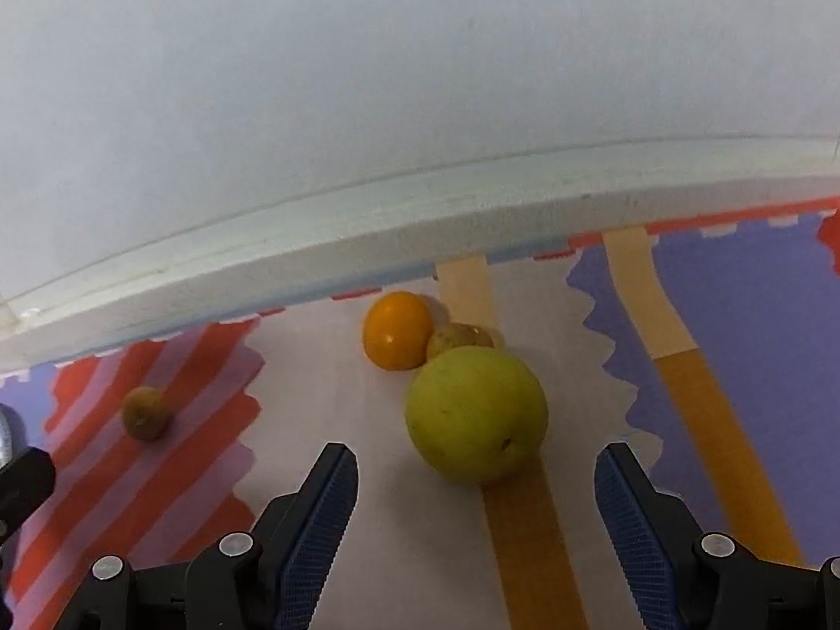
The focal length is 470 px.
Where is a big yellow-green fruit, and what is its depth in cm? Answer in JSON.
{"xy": [475, 407], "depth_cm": 15.1}
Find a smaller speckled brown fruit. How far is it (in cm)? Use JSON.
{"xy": [147, 418], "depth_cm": 18.8}
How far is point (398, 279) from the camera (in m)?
0.240
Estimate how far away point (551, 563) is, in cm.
15.1
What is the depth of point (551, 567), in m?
0.149
